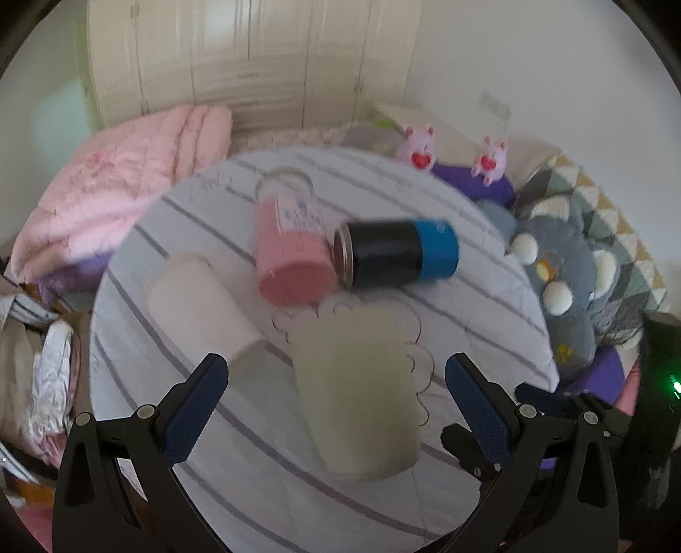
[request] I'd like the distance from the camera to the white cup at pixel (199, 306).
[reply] Around 6.5 inches.
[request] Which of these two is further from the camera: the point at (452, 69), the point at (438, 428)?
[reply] The more distant is the point at (452, 69).
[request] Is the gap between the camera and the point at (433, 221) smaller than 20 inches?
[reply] yes
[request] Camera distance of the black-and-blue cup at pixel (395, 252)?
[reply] It's about 8.5 inches away.
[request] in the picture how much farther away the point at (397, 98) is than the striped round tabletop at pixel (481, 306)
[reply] My estimate is 55.4 inches.
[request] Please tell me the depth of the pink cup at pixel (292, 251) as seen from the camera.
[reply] Roughly 7.7 inches from the viewpoint.
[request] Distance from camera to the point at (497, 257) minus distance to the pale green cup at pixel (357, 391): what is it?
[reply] Just about 6.7 inches.
